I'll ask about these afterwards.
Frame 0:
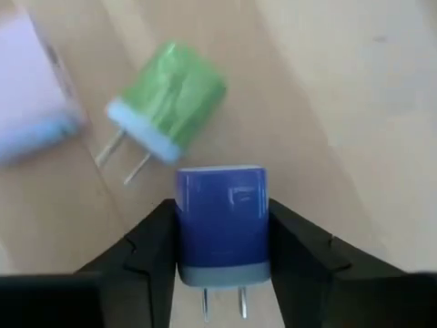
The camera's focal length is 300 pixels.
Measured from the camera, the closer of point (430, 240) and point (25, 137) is point (25, 137).
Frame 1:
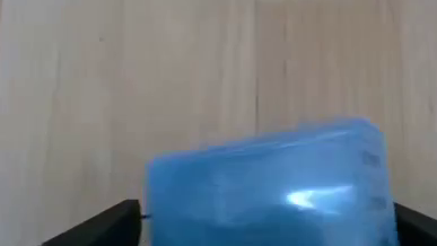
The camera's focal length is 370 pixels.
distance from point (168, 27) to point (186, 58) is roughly 0.013 meters
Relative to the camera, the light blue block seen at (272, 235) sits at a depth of 0.076 meters.
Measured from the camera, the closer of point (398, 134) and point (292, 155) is point (292, 155).
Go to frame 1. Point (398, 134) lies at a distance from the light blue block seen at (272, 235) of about 0.062 meters.
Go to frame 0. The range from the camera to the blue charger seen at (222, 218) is 0.086 meters.
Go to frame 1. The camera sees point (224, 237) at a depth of 0.079 meters.
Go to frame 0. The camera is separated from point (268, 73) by 0.131 meters.
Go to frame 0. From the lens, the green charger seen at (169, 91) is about 0.097 meters away.
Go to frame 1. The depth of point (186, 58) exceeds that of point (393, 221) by 0.043 meters.
